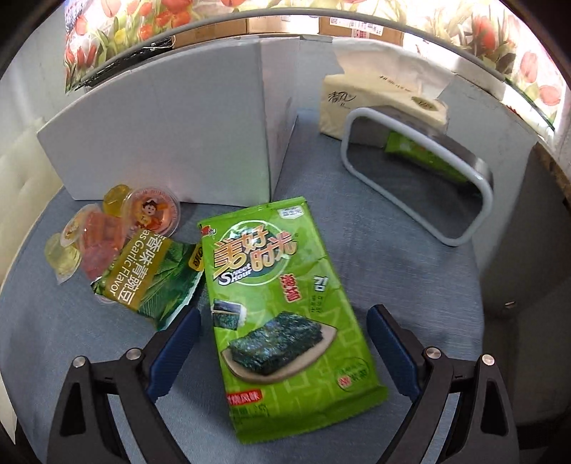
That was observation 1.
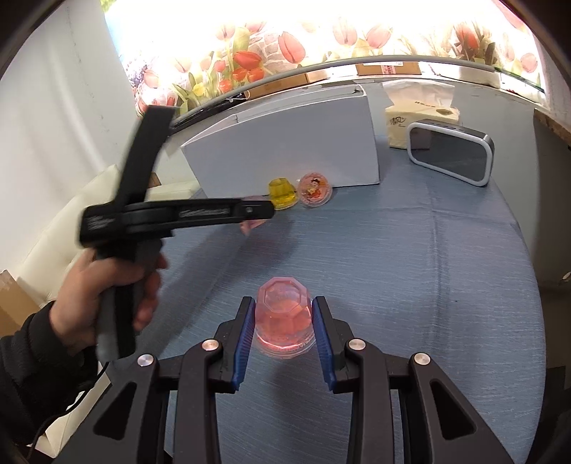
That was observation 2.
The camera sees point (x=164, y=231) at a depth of 5.2 inches.
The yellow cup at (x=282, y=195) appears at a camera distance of 11.3 inches.
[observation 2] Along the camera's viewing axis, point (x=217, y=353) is 2.8 inches out.
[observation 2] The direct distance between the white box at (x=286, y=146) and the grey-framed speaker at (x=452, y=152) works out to 9.1 inches.
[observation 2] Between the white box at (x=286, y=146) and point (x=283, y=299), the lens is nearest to point (x=283, y=299).
